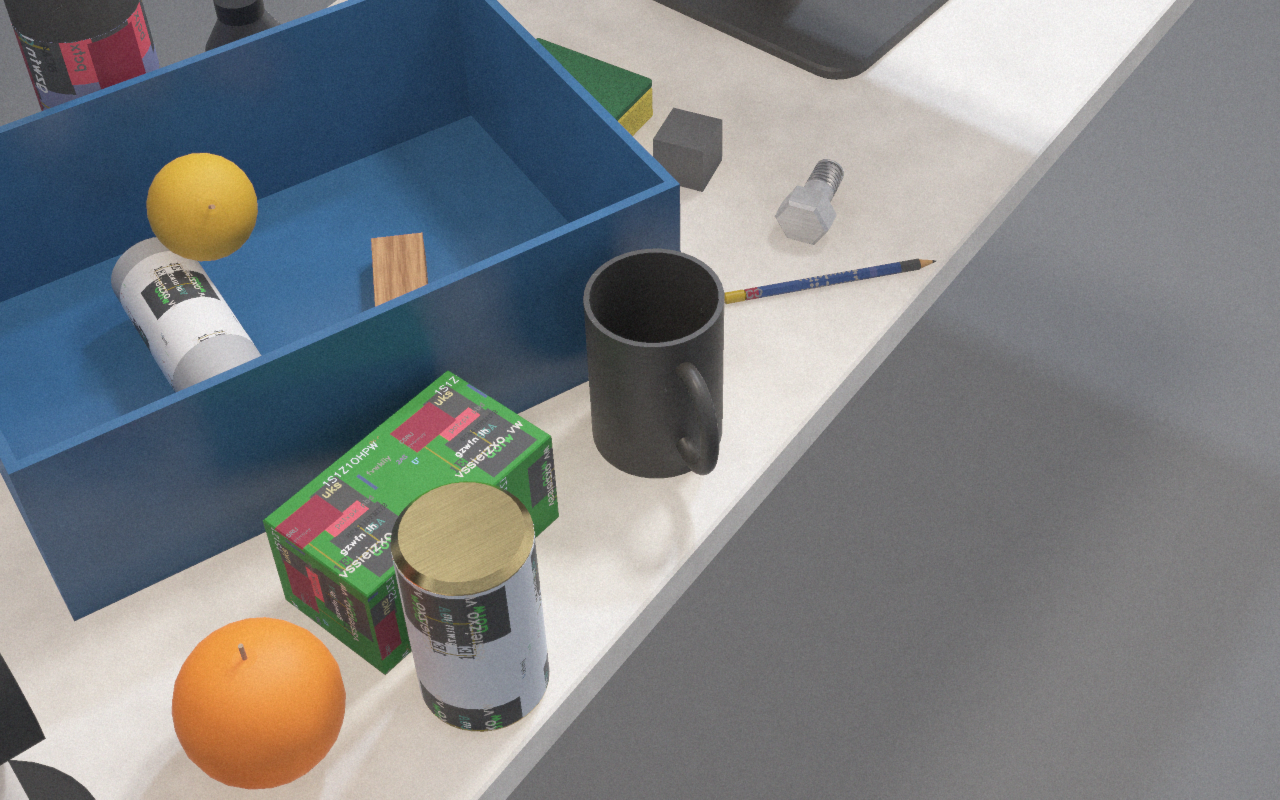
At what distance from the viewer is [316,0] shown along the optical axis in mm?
2683

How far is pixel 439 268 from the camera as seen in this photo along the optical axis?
1.101 metres

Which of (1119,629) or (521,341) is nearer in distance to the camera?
(521,341)

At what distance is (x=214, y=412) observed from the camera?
889 millimetres

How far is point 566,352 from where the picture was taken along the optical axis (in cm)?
101.0

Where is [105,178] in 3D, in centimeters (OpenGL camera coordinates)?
(-32.5, 13.5, -107.5)

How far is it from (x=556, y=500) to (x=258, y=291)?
263 millimetres

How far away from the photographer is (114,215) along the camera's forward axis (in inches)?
43.13

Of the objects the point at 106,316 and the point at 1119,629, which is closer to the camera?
the point at 106,316

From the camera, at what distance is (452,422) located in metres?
0.926

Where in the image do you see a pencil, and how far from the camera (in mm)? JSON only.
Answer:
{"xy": [825, 280], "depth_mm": 1081}

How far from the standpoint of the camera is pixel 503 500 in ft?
2.691

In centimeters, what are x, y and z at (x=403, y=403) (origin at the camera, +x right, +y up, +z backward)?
(-12.9, -0.2, -96.2)

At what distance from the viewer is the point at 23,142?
1.028 m

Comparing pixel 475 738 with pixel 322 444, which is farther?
pixel 322 444

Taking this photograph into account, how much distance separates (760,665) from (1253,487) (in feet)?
2.007

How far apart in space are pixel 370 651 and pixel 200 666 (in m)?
0.098

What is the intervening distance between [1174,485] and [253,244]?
4.071 ft

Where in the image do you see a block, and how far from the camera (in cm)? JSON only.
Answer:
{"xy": [689, 147], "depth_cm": 112.5}
